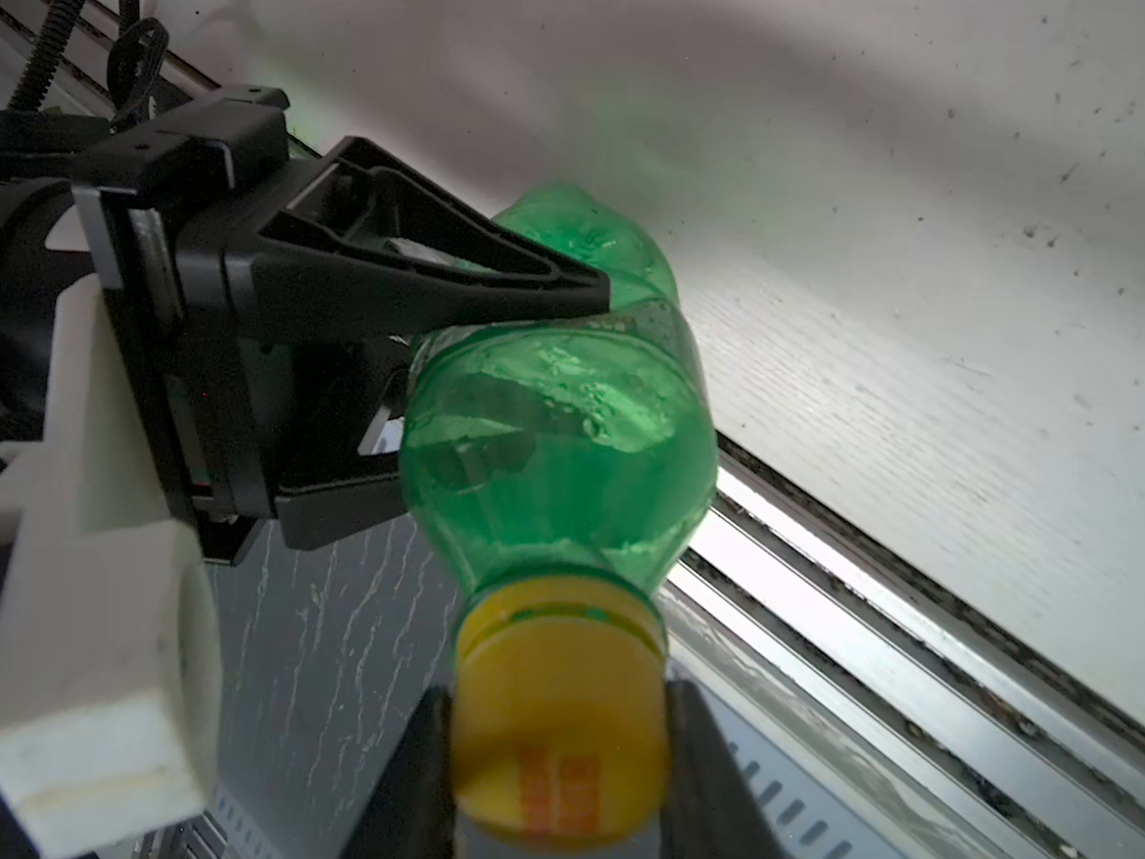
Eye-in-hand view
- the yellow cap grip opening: 2.7 cm
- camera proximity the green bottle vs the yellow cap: the yellow cap
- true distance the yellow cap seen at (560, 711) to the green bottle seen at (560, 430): 4.8 cm
